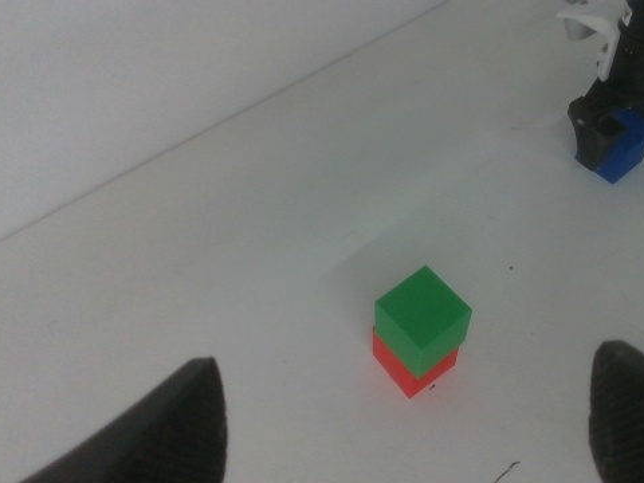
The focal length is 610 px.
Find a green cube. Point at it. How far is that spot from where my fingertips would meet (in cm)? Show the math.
Where the fingertips would meet: pixel (413, 399), depth ≈ 11.9 cm
Green cube: pixel (421, 310), depth ≈ 42.3 cm
Forward = object depth − fingertip depth = 42.3 − 11.9 = 30.4 cm
Right of the fingertips ≈ 1.6 cm
Down from the fingertips ≈ 1.7 cm
Straight-line distance = √(forward² + right² + down²) = √(30.4² + 1.6² + 1.7²) = 30.5 cm
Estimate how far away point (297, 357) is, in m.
0.520
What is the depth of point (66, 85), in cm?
53.2
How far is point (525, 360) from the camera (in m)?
0.510
